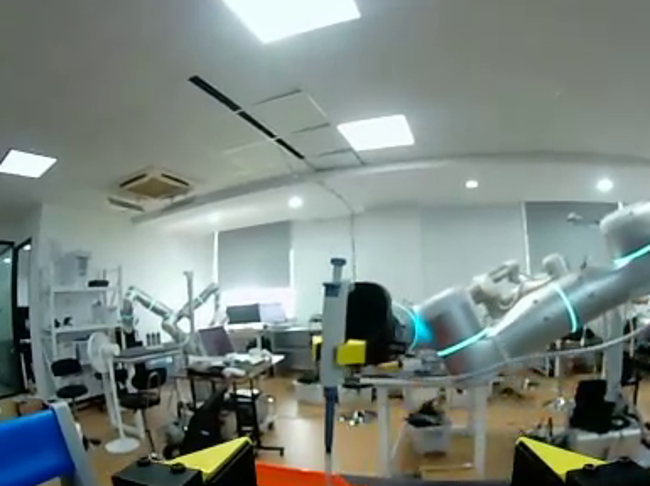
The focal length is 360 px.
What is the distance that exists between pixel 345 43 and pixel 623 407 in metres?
2.88

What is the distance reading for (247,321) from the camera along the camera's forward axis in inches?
229.33

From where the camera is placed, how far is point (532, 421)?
241.4 centimetres

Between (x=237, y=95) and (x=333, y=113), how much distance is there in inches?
31.92

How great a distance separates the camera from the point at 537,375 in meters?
3.89

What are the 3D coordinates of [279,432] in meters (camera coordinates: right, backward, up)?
(-0.438, -2.755, -1.598)

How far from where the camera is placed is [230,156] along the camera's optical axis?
3.54 m

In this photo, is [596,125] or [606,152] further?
[606,152]

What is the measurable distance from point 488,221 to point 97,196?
540.1 cm

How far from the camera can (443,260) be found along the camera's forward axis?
4.95 meters

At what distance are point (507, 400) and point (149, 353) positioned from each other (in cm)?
360.4

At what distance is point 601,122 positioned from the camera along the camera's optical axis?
2.34 meters

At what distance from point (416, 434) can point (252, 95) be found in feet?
8.82

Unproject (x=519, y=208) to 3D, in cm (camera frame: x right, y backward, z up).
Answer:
(279.0, -470.4, 60.8)

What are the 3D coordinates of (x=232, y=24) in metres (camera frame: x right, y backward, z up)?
(-0.557, -1.697, 1.243)

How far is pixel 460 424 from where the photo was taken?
8.439ft

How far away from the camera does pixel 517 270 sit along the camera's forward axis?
2375mm

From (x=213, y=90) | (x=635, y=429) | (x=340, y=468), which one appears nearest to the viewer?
(x=635, y=429)

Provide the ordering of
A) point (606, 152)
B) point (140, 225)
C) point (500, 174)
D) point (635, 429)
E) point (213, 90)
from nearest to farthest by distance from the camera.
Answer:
point (635, 429) < point (213, 90) < point (606, 152) < point (500, 174) < point (140, 225)

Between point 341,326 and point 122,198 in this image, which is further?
point 122,198

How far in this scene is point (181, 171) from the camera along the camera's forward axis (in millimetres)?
3773

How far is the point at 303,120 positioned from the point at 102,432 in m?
3.39

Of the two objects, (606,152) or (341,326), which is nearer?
(341,326)
